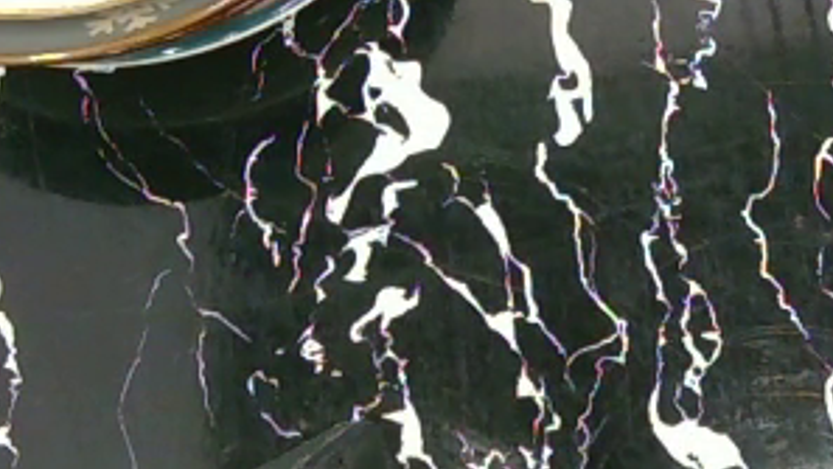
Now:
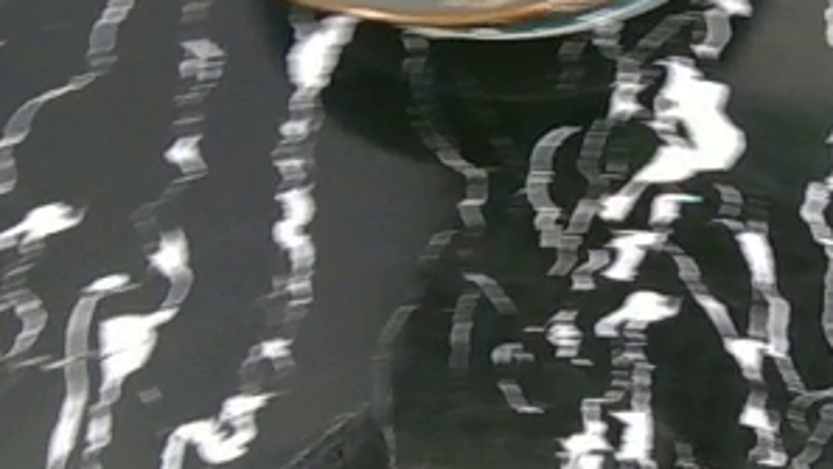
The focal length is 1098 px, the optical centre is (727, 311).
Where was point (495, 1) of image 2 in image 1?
[145, 19]
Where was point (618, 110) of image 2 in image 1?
[326, 109]
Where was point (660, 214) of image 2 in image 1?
[389, 207]
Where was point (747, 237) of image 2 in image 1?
[482, 210]
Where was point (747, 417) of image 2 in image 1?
[522, 388]
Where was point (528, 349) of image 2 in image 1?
[277, 373]
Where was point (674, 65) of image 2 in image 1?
[373, 52]
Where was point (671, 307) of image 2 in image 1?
[414, 298]
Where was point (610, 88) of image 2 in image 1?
[313, 88]
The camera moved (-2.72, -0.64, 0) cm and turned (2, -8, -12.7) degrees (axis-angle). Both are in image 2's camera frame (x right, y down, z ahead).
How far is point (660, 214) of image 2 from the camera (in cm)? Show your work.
Same point in image 1: (389, 207)
Lens distortion: small
Without the rotation = (389, 207) rotated by (-2, 8, 12.7) degrees = (576, 195)
Parallax in x = 576 - 660 = -84 px
Pixels from centre = 576 - 727 = -151 px
Depth = (focal length · move right - pixels from centre · move ahead) / parallax = (1098 · (-2.72) - (-151) · 0) / (-84) = (-2986.56 - 0) / (-84) = -2986.56 / (-84) = 35.6 cm
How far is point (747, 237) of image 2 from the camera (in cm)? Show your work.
Same point in image 1: (482, 210)
Lens distortion: small
Without the rotation = (482, 210) rotated by (-2, 8, 12.7) degrees = (662, 216)
Parallax in x = 662 - 747 = -85 px
Pixels from centre = 662 - 727 = -65 px
Depth = (focal length · move right - pixels from centre · move ahead) / parallax = (1098 · (-2.72) - (-65) · 0) / (-85) = (-2986.56 - 0) / (-85) = -2986.56 / (-85) = 35.1 cm
